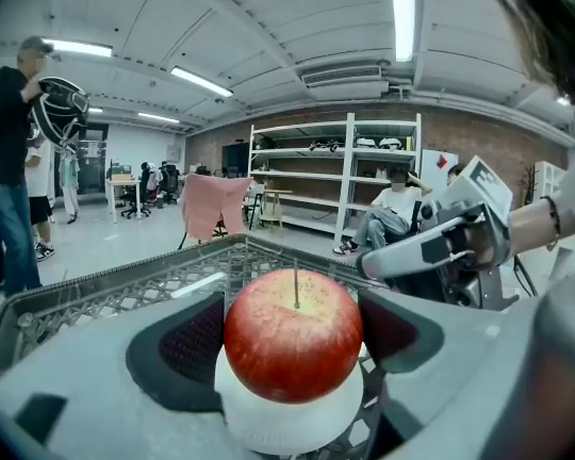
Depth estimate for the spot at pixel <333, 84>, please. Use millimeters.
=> Looks like 1985 millimeters.
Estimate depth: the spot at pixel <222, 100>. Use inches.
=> Maybe 104.4 inches.
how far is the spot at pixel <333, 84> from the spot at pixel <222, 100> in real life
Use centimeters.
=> Around 229.7 centimeters.
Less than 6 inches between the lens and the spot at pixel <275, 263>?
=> nope
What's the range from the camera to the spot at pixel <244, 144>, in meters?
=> The camera is 3.430 meters from the spot at pixel <244, 144>.
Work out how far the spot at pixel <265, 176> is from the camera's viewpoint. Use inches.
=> The spot at pixel <265, 176> sits about 134.7 inches away.
